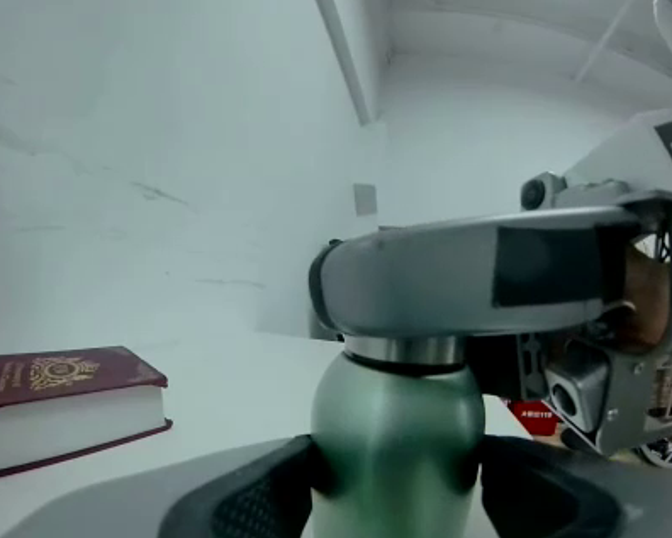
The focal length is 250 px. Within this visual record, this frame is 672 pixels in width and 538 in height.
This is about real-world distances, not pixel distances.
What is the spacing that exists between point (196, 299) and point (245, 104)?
53.0 centimetres

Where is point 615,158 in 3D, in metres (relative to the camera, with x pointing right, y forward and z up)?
(0.111, 0.066, 0.054)

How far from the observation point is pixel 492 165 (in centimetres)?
166.7

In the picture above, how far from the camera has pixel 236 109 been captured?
2.136 ft

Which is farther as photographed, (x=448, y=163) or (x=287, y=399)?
(x=448, y=163)

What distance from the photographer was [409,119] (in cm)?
190.9

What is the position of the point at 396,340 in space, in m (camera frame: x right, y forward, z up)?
(0.017, 0.069, -0.020)

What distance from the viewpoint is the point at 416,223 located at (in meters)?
1.78

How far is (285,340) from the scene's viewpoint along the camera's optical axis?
66.6 cm

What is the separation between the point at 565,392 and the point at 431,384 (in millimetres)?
77

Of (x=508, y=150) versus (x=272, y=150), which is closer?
(x=272, y=150)

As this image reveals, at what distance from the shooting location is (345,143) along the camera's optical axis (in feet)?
4.99

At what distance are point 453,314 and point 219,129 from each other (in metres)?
0.73

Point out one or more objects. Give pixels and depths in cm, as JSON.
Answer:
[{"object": "green travel cup", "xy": [391, 472], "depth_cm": 5.9}]

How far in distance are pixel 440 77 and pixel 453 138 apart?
68.6cm

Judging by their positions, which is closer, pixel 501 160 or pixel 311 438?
pixel 311 438

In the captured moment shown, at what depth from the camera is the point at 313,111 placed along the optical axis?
1.08 m

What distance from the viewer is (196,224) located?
571mm
